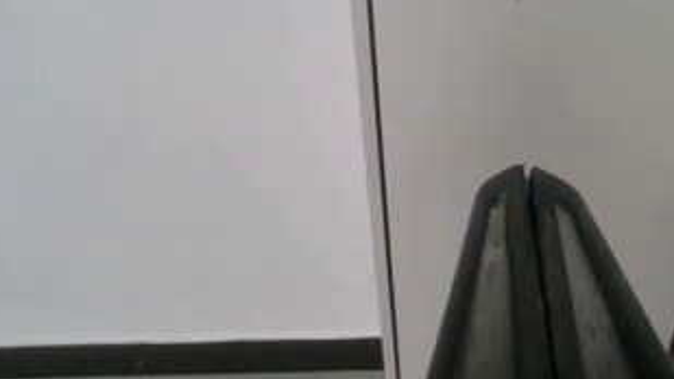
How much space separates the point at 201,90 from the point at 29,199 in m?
0.248

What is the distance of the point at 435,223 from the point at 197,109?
0.351 m

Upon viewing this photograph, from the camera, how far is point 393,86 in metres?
0.401

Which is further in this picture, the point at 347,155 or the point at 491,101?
the point at 347,155

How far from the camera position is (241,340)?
3.156 ft

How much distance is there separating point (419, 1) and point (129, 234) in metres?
0.576

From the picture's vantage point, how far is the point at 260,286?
89.7 cm

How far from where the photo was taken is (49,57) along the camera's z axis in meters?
0.722

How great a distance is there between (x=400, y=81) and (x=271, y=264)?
50.6 cm

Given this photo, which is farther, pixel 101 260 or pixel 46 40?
pixel 101 260

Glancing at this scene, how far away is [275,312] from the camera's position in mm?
926

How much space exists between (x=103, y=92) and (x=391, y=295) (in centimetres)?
38.2

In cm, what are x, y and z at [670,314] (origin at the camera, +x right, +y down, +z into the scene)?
(25.7, 9.7, 51.9)

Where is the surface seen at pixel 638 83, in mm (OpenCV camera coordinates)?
(172, -62, 393)

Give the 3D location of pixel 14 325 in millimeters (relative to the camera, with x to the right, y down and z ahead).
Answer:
(-396, 172, 974)

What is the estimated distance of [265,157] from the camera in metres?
0.769

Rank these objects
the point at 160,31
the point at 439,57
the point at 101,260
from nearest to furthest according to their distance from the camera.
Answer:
the point at 439,57 → the point at 160,31 → the point at 101,260

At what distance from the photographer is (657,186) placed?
1.443 feet

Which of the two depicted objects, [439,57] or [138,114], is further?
[138,114]

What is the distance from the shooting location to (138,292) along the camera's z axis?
91.7 cm

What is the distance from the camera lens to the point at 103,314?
94.8cm

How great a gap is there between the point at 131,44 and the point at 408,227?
363mm

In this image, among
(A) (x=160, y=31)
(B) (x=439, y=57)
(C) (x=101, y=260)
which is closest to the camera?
(B) (x=439, y=57)
